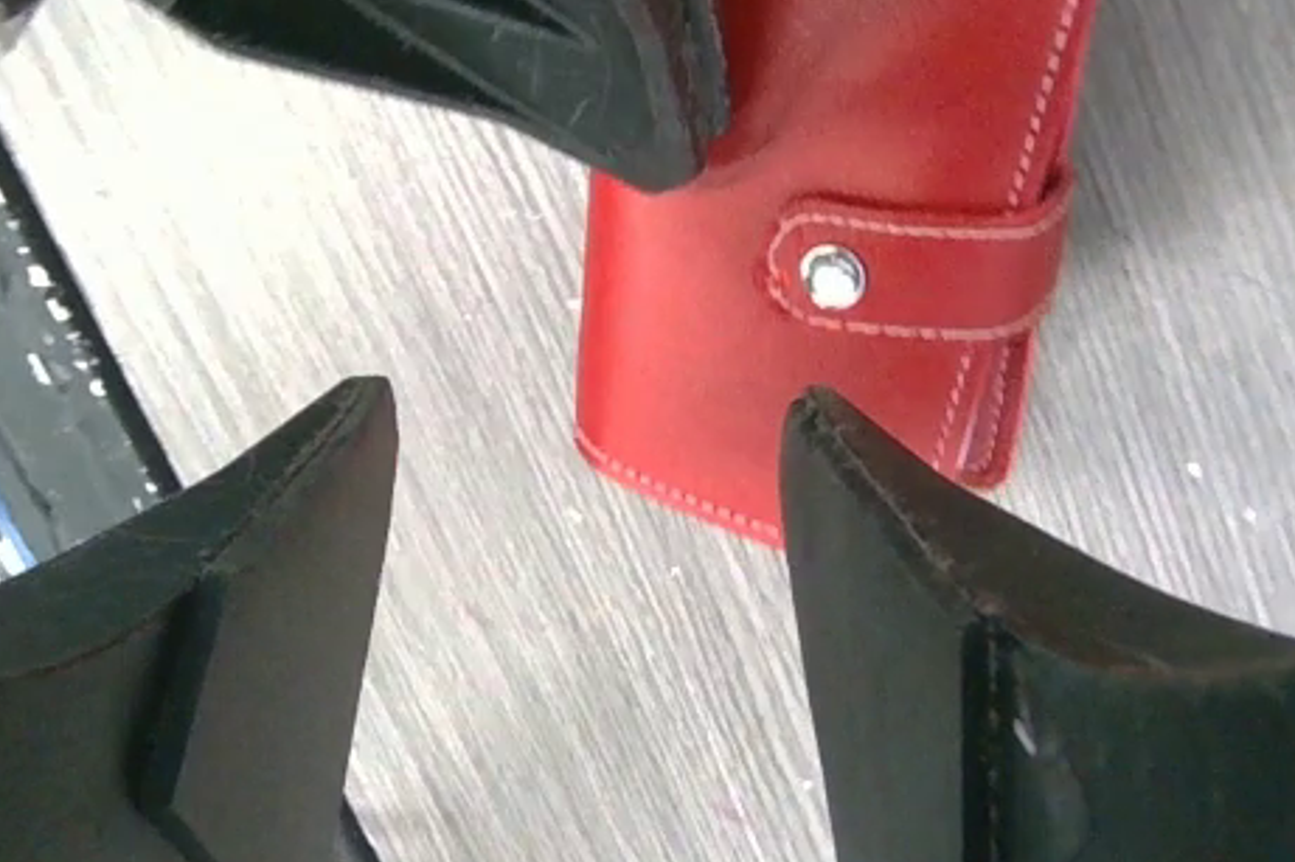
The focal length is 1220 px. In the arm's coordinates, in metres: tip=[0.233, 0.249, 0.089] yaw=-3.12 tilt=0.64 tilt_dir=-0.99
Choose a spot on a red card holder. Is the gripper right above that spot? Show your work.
Red card holder: pixel (844, 262)
Going straight down, the gripper lands at: (699, 278)
Error right in the picture ≈ 0.023 m
Error up in the picture ≈ 0.008 m
Picture right, in the arm's axes = (cos(yaw), sin(yaw)) = (cos(-3.12), sin(-3.12)) = (-1.000, -0.022)
Picture up, in the arm's axes = (-sin(yaw), cos(yaw)) = (0.022, -1.000)
Move = error right × picture right + error up × picture up = 0.023 × (-1.000, -0.022) + 0.008 × (0.022, -1.000) = (-0.023, -0.009) m
Goal = tip + move = (0.233, 0.249) + (-0.023, -0.009) = (0.210, 0.240) m
Distance to move = √((-0.023)² + (-0.009)²) = 0.025 m
Lined up (within 0.02 m)? 0.025 ≥ 0.02, so no
